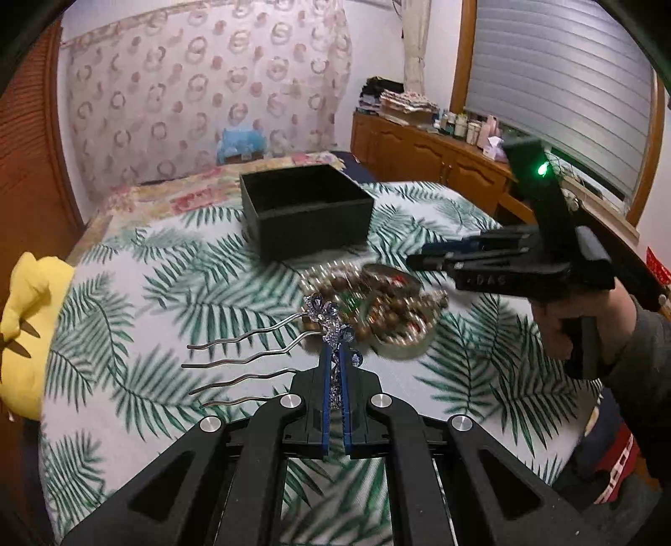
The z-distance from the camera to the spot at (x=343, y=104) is 1.86 metres.
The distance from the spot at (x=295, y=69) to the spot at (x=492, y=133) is 1.52 metres.
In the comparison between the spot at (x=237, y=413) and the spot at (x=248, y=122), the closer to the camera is the spot at (x=237, y=413).
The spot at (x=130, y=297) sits 0.21 metres from the camera.
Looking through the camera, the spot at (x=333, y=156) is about 1.42 metres away.
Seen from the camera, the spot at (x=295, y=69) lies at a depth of 1.47 metres.
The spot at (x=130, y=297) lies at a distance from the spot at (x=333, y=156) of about 1.45 metres.
